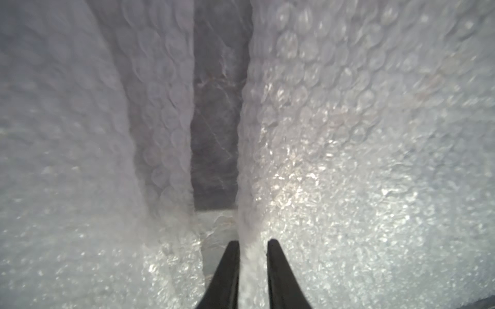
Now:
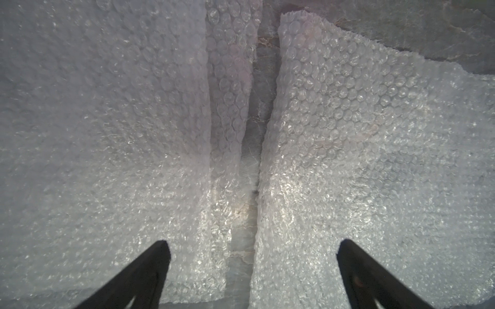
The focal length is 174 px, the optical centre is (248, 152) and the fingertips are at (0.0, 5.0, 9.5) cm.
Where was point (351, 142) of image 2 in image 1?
[394, 111]
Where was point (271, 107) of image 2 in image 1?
[246, 57]
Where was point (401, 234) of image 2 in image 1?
[449, 236]
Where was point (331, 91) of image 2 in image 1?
[365, 11]
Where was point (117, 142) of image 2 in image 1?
out of view
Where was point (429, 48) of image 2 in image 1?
out of view
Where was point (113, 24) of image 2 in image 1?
out of view
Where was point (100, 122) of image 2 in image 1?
out of view
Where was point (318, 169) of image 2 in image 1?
[334, 162]
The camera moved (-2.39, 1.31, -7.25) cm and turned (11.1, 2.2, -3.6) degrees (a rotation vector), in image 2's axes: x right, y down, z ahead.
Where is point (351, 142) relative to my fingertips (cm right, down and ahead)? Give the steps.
Same point in image 1: (394, 111)
Lens distortion: small
Corrected for the turn = (394, 111) rotated by (-11.1, -2.2, 3.6) degrees = (381, 155)
Disparity in x = 381 - 351 = 30 px
Pixels from centre = 381 - 248 = 133 px
Depth = (focal length * move right - pixels from centre * move ahead) / disparity = (174 * (-2.39) - 133 * (-7.25)) / 30 = (-415.86 - (-964.25)) / 30 = 548.39 / 30 = 18.3 cm
Right of the camera = (x - centre x) * depth / focal length = (351 - 248) * 18.3 / 174 = 10.8 cm
Down from the camera = (y - centre y) * depth / focal length = (142 - 152) * 18.3 / 174 = -1.1 cm
From the fingertips = (right, down, depth) - fingertips = (10.8, -1.1, 18.3) - (0.0, 5.0, 9.5) = (10.8, -6.1, 8.8) cm
If I closed now, would that point be between the fingertips? no
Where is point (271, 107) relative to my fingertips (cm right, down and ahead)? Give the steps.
Same point in image 1: (246, 57)
Lens distortion: small
Corrected for the turn = (246, 57) rotated by (-11.1, -2.2, 3.6) degrees = (244, 97)
Disparity in x = 244 - 271 = -27 px
Pixels from centre = 244 - 248 = -4 px
Depth = (focal length * move right - pixels from centre * move ahead) / disparity = (174 * (-2.39) - (-4) * (-7.25)) / (-27) = (-415.86 - 29) / (-27) = -444.86 / (-27) = 16.5 cm
Right of the camera ~ 2.1 cm
Down from the camera ~ -4.0 cm
From the fingertips = (right, down, depth) - fingertips = (2.1, -4.0, 16.5) - (0.0, 5.0, 9.5) = (2.1, -9.0, 7.0) cm
If I closed now, would that point be between the fingertips? no
